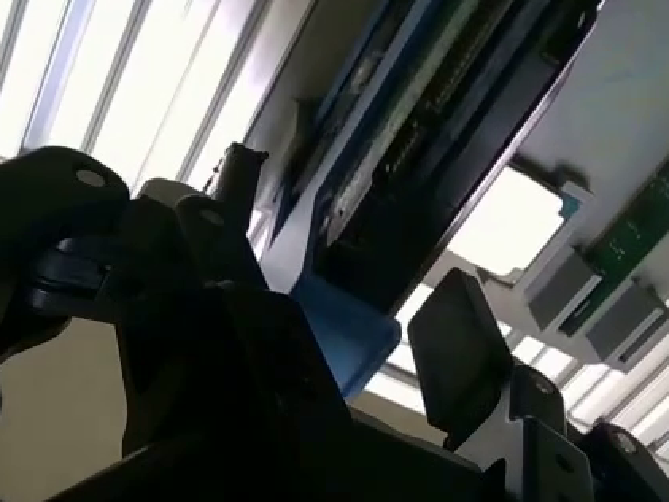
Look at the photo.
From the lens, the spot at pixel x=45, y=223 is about 8.9 centimetres away.
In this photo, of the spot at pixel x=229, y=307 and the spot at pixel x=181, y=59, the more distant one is the spot at pixel x=181, y=59.
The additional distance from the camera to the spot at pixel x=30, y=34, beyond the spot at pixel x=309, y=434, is 17.3 centimetres.
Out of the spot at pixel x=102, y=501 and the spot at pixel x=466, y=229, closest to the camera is the spot at pixel x=102, y=501.
